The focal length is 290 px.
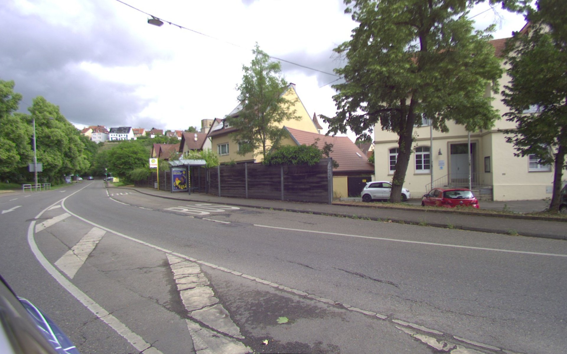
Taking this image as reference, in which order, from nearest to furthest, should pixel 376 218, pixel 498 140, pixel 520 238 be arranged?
pixel 520 238, pixel 376 218, pixel 498 140

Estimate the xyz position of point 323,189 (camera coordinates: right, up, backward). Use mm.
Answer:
(2042, -595, -13462)

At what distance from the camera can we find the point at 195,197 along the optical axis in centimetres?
2016

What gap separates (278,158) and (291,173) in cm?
105

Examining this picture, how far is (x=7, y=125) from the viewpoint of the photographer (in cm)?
3404

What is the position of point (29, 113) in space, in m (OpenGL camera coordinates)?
(-42.31, 10.27, -50.02)

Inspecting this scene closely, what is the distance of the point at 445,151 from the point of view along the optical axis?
901 inches

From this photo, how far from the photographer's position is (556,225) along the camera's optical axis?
7.29m

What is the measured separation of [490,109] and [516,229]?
7336 millimetres

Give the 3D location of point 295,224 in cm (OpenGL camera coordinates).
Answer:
(53, -150, -934)

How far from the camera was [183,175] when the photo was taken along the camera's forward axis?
87.3 feet

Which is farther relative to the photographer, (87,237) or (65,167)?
(65,167)

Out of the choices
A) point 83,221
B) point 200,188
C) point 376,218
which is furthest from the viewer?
point 200,188

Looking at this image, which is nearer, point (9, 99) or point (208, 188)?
point (208, 188)

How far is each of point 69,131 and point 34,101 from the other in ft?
22.2

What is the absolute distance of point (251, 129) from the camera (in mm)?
17041

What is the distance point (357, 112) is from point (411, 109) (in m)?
2.87

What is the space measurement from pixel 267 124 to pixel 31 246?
40.6ft

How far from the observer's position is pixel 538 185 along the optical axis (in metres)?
18.7

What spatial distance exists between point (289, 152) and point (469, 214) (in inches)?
318

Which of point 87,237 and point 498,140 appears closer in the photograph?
point 87,237

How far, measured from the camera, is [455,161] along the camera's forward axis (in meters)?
23.4

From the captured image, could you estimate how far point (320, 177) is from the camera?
13625mm
